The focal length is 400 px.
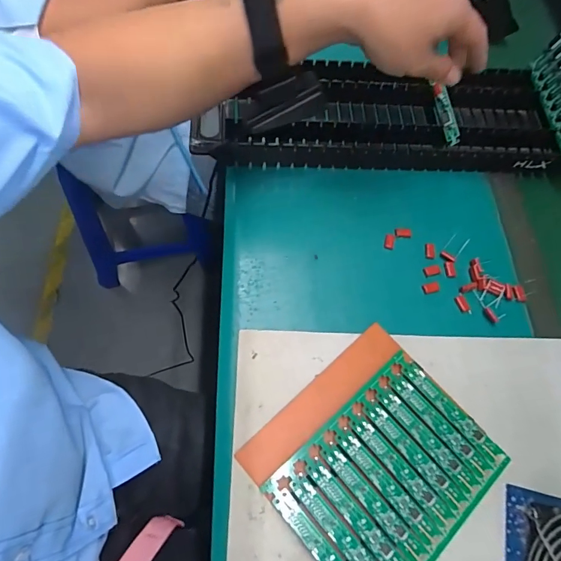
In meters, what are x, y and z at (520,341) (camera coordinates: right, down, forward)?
(0.228, 0.058, 0.378)

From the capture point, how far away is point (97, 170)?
2.152 ft

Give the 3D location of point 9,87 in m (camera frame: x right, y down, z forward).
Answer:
(-0.168, -0.120, 0.248)

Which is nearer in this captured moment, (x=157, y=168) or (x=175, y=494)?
(x=175, y=494)

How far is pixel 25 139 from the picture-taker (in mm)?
258

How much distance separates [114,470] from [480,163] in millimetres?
539

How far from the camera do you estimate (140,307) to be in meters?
1.115

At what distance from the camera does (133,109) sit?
31.4cm

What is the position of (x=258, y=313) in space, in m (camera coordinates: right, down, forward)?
(-0.021, 0.031, 0.373)

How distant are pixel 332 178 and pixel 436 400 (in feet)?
0.824

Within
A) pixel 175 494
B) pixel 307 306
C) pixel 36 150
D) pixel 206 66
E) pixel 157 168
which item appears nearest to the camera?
pixel 36 150

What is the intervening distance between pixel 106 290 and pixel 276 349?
90.7 cm

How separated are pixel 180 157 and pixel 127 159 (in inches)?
3.39

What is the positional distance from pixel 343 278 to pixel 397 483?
7.27 inches

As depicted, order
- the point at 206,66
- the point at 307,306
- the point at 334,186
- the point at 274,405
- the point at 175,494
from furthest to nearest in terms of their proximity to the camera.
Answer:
the point at 175,494, the point at 334,186, the point at 307,306, the point at 274,405, the point at 206,66

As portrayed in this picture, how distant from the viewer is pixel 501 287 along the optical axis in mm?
400

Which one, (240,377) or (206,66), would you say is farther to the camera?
(240,377)

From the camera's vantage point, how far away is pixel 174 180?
2.296 feet

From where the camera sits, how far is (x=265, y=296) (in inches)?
15.01

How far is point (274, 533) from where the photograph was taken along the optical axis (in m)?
0.301

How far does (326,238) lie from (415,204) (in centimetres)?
11.0

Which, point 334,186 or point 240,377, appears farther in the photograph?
point 334,186

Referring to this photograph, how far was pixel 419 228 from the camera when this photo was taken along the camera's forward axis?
0.426 m
